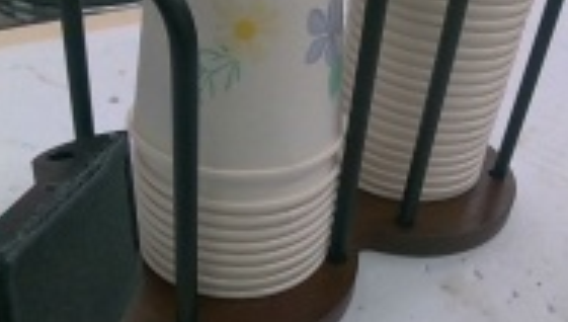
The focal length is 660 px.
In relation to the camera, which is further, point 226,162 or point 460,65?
point 460,65

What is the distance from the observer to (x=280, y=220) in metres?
0.215

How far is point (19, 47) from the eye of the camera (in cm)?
40.6

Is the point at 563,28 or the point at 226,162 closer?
the point at 226,162

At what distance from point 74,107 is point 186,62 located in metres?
0.076

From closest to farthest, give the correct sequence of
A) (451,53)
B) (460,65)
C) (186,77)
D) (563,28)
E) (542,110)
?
(186,77)
(451,53)
(460,65)
(542,110)
(563,28)

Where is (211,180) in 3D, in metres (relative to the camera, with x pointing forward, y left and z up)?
(0.199, 0.021, -0.006)

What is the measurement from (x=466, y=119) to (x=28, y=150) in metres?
0.198

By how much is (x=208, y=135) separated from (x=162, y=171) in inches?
0.93

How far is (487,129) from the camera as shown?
0.914 ft

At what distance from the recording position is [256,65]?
0.603ft

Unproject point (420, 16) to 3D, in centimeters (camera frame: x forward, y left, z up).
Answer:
(23.9, -5.0, 5.3)

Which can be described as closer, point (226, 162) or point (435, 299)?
point (226, 162)

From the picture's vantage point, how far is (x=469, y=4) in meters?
0.232

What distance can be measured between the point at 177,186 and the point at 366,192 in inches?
4.93

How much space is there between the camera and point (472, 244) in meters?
0.273

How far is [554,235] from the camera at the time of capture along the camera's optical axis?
28.6 centimetres

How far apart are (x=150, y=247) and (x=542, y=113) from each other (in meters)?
0.261

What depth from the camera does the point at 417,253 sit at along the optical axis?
0.266 meters

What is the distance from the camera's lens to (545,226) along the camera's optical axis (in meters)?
0.291

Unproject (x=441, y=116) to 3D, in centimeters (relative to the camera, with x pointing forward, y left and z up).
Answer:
(25.7, -6.3, 1.7)

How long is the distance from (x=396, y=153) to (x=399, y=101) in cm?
2.3

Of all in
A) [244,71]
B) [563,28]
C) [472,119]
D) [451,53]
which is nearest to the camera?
[244,71]
